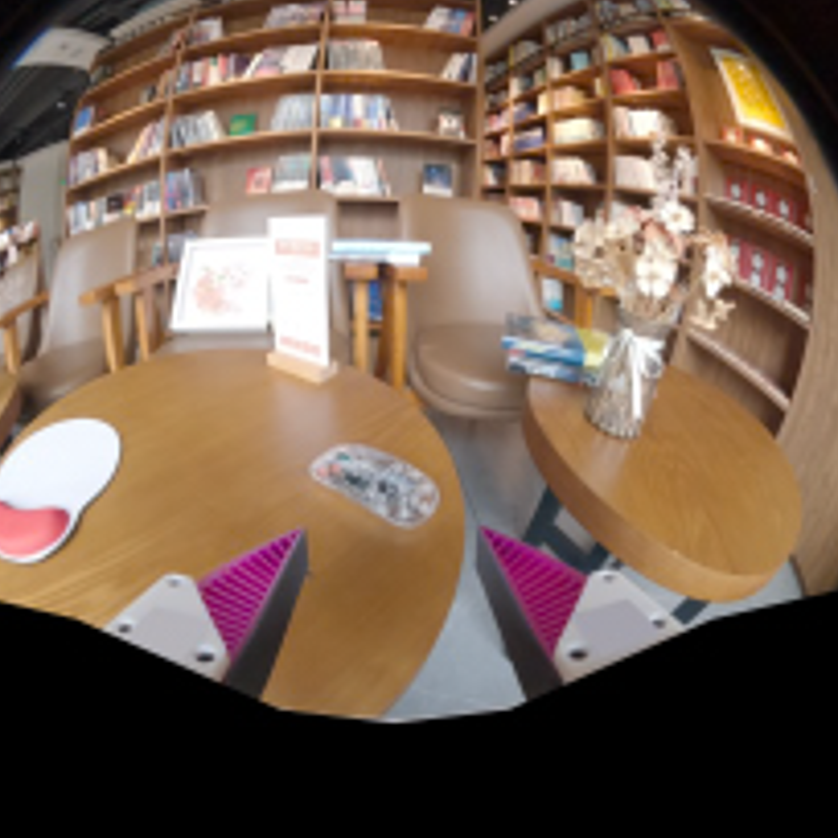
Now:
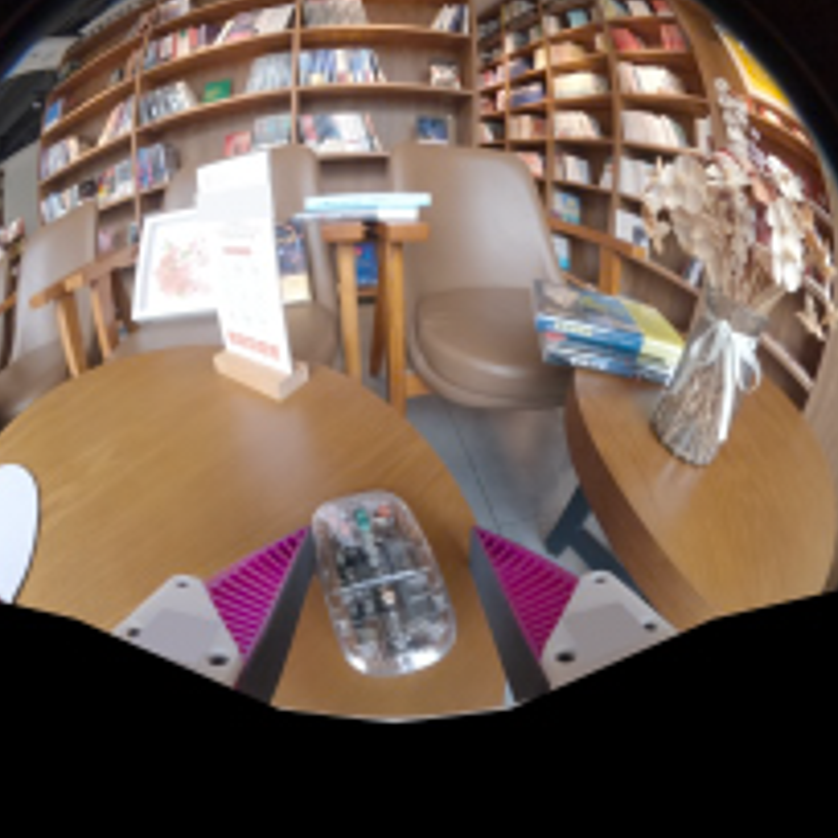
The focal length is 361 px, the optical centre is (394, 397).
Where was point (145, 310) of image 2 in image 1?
[182, 322]
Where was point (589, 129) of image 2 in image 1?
[584, 174]
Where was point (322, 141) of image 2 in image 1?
[338, 183]
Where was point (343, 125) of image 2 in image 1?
[357, 168]
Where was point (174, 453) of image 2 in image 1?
[243, 410]
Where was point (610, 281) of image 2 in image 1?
[583, 316]
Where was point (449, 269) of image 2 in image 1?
[445, 306]
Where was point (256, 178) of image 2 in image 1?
[316, 233]
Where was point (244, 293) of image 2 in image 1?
[298, 309]
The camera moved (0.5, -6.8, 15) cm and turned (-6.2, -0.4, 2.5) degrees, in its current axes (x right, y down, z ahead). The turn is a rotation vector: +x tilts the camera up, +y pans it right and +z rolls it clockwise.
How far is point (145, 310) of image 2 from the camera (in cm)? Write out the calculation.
Same point in image 1: (182, 322)
Lens distortion: too large to triangulate
Estimated depth ≈ 71.6 cm
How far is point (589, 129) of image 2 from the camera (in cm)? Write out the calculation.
Same point in image 1: (584, 174)
Lens distortion: too large to triangulate
Estimated depth ≈ 164.7 cm
